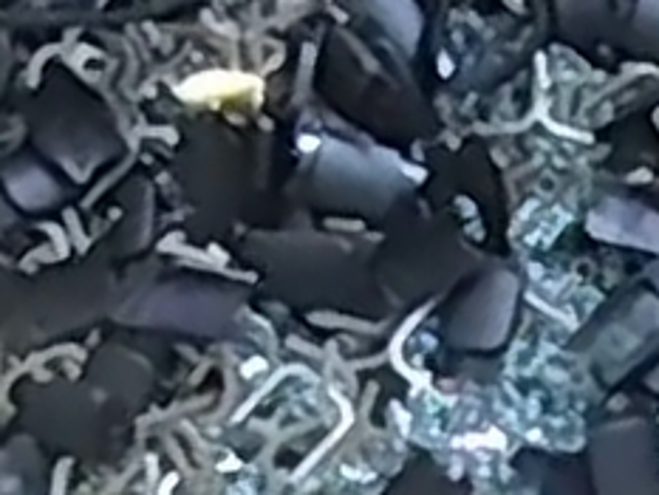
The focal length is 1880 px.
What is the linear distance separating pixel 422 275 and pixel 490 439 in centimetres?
3.3

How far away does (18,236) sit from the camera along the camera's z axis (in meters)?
0.35

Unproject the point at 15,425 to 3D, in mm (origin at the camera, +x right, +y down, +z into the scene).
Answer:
(-55, 32, 345)

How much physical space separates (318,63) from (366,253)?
0.04 m

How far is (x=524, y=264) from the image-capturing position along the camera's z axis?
1.118 ft

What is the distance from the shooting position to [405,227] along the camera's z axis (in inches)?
13.55

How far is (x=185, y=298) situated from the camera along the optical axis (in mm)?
342

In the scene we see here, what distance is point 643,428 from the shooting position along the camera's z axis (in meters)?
0.32

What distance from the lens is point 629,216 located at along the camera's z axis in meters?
0.34

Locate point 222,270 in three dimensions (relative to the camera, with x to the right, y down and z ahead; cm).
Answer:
(-1.9, 0.4, 34.6)

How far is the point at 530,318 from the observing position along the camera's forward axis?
0.34m

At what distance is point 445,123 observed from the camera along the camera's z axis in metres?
0.34

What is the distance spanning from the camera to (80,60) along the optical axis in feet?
1.20

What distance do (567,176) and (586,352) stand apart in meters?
0.03

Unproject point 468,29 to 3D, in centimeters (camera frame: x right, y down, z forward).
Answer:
(2.5, -4.0, 34.6)
